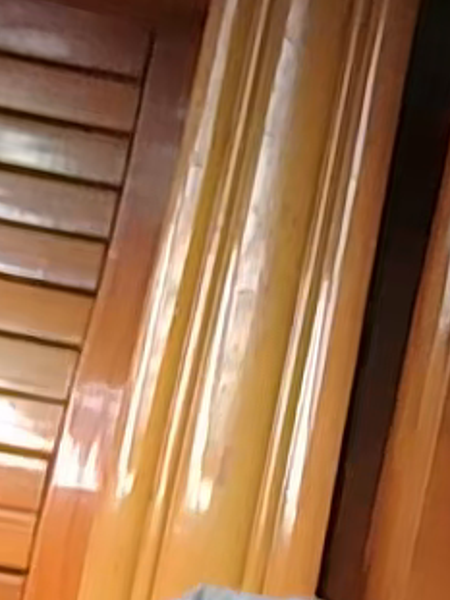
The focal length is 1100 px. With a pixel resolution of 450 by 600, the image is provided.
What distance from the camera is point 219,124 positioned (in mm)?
641

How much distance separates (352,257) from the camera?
2.016 ft

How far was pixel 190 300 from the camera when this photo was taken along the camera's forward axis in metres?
0.603

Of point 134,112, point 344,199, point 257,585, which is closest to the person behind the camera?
point 257,585

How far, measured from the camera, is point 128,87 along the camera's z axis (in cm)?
89.9

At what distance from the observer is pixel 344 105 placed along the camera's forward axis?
642 millimetres

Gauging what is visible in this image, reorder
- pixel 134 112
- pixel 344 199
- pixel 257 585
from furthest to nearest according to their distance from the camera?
pixel 134 112 > pixel 344 199 > pixel 257 585

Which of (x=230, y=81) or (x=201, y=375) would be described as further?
(x=230, y=81)

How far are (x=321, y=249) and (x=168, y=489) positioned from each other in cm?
15.8

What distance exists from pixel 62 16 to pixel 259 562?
521 mm

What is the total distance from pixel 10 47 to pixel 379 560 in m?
0.525

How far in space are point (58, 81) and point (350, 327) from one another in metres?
0.417

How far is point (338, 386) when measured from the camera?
1.906 feet

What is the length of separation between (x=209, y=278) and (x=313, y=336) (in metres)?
0.065

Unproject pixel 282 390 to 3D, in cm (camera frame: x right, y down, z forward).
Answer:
(3.1, 4.8, 58.3)

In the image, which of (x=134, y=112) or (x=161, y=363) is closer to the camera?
(x=161, y=363)

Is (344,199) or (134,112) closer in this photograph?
(344,199)

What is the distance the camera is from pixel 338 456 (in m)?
0.564

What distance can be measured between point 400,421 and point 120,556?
7.53 inches

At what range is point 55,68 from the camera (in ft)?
3.004

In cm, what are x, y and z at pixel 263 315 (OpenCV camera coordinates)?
(2.1, 0.9, 60.0)

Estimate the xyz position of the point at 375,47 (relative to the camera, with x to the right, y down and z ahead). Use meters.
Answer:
(0.088, -0.144, 0.651)

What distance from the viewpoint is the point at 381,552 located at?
62.6 cm
